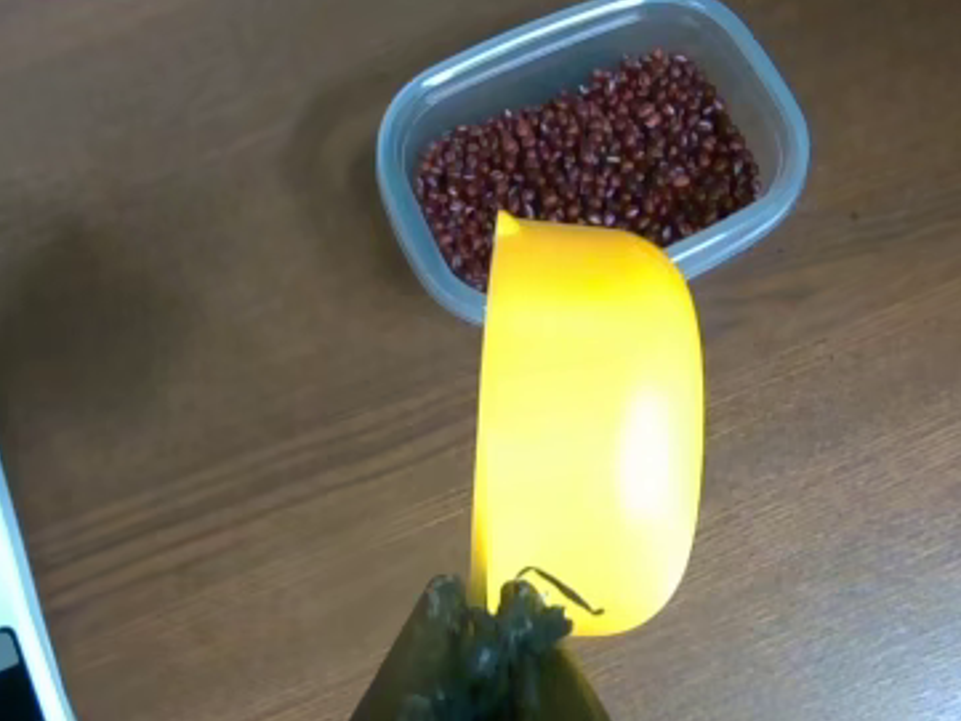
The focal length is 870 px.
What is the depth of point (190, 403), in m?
0.382
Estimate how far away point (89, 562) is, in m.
0.361
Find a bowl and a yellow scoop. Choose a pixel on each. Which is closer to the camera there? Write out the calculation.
Bowl: at (507, 75), depth ≈ 36.0 cm
Yellow scoop: at (589, 448), depth ≈ 9.5 cm
Comparison: 9.5 < 36.0
Closer to the camera: yellow scoop
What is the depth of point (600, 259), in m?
0.107
